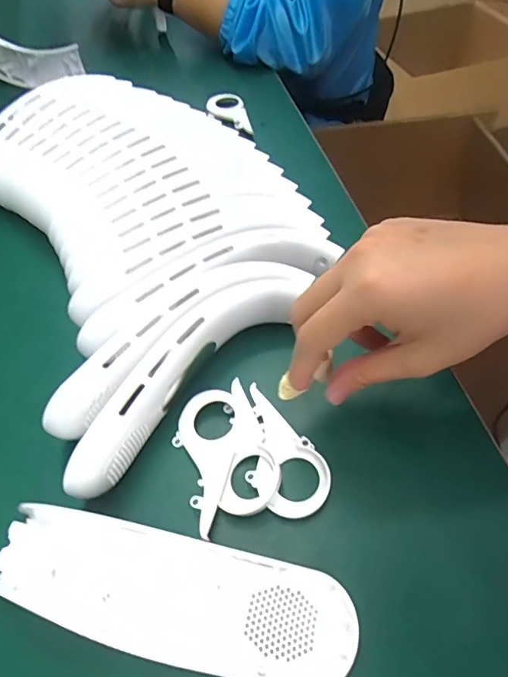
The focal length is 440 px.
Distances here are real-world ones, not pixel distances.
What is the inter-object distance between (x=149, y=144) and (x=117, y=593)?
37.2 cm

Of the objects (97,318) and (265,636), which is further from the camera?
(97,318)

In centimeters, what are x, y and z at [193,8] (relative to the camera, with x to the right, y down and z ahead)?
(-7.9, -43.9, 62.3)

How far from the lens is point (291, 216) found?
14.06 inches

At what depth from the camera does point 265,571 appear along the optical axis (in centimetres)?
23.1

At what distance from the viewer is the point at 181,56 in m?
0.657

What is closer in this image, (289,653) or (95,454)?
(289,653)

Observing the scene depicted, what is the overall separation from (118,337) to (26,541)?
4.97 inches

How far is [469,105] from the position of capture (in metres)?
1.301

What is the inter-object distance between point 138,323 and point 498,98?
55.81 inches

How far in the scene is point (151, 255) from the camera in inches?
13.11

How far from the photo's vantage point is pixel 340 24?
1.964 feet

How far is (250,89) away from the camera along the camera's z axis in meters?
0.578

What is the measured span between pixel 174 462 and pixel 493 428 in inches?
16.50

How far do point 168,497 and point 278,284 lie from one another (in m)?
0.158

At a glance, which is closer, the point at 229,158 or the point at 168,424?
the point at 168,424

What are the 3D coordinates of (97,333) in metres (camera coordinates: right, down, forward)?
(-0.103, -0.002, 0.297)

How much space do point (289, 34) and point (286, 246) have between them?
0.402 meters

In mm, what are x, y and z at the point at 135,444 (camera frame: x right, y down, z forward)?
(-70, 64, 265)

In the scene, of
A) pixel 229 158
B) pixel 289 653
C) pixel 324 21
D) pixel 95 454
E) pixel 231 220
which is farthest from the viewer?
pixel 324 21

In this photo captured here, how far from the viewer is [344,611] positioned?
0.221 meters

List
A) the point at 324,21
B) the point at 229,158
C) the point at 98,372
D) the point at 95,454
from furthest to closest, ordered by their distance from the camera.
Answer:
the point at 324,21
the point at 229,158
the point at 98,372
the point at 95,454

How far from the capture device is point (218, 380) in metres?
0.316
